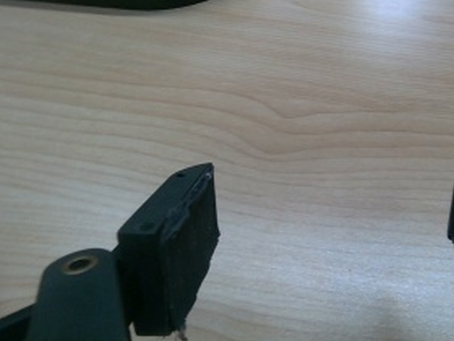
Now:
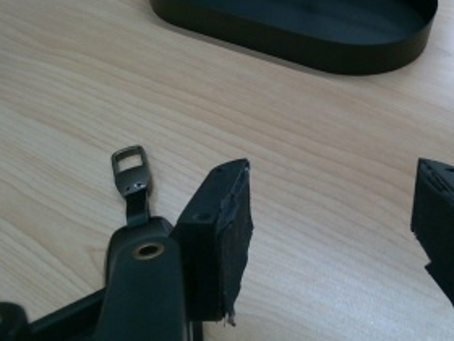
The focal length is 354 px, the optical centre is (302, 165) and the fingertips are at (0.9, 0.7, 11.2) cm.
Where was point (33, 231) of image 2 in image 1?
out of view
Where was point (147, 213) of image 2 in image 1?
out of view
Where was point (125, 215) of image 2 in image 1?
out of view
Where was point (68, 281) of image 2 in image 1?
out of view
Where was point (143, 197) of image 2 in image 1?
out of view
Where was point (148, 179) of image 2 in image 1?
out of view
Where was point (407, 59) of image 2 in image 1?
out of view
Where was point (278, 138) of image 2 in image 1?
[83, 91]
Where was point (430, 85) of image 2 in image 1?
[266, 0]
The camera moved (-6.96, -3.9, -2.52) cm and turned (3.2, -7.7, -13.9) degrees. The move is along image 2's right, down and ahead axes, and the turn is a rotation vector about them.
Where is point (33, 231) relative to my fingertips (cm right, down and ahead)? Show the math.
Same point in image 1: out of view, so can't triangulate
Depth ≈ 20.1 cm
Right of the camera ≈ -15.5 cm
Down from the camera ≈ 3.8 cm
From the fingertips = (right, down, depth) - fingertips = (-15.5, 3.8, 20.1) - (0.9, 0.7, 11.2) = (-16.4, 3.1, 8.9) cm
Between the fingers? no
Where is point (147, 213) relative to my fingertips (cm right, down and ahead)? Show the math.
Same point in image 1: out of view, so can't triangulate
Depth ≈ 19.6 cm
Right of the camera = (x - centre x) · depth / focal length = (147 - 302) · 19.6 / 354 = -8.6 cm
Down from the camera = (y - centre y) · depth / focal length = (213 - 165) · 19.6 / 354 = 2.7 cm
From the fingertips = (right, down, depth) - fingertips = (-8.6, 2.7, 19.6) - (0.9, 0.7, 11.2) = (-9.5, 2.0, 8.4) cm
Between the fingers? no
